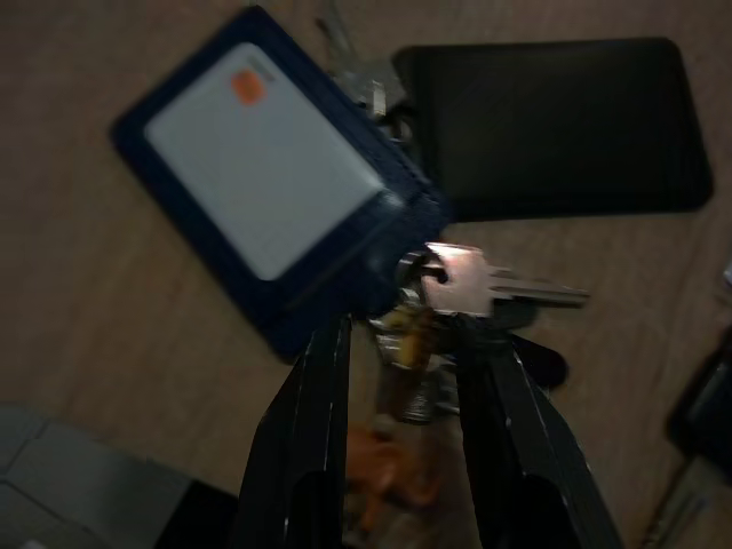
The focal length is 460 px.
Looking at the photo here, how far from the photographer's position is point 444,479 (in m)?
0.143

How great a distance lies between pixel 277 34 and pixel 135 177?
7.1cm

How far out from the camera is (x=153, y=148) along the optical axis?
0.515 feet

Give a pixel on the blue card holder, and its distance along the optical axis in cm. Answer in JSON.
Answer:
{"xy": [268, 184], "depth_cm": 15.1}

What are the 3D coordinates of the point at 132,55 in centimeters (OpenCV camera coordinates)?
(-8.9, -8.3, 17.3)

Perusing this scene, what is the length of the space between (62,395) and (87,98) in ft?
0.348

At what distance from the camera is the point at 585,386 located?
147mm

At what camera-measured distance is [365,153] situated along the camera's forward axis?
15.0 centimetres

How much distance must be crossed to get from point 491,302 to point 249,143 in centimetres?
9.5

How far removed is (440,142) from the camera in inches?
6.30

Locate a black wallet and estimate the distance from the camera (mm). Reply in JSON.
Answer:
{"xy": [550, 125], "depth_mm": 162}

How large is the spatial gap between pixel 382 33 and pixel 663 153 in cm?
11.0

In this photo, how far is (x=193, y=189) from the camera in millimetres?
153

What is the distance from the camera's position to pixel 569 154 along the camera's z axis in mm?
159

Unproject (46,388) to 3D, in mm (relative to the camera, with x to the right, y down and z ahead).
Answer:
(-104, 36, 147)

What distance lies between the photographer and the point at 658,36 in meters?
0.175
